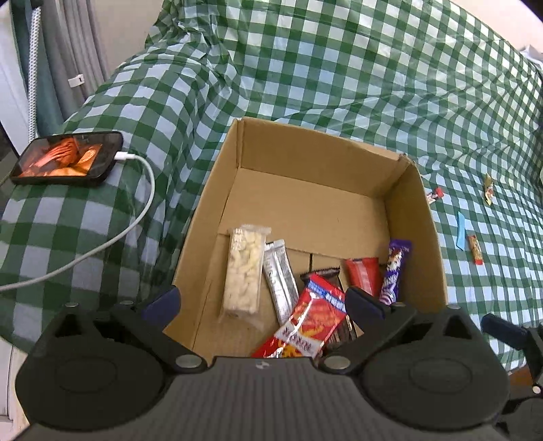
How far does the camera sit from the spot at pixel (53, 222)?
7.5 in
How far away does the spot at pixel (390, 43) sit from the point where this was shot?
16.9 in
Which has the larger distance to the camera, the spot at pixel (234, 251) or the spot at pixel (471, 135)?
the spot at pixel (471, 135)
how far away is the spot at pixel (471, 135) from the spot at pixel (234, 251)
28.9 in
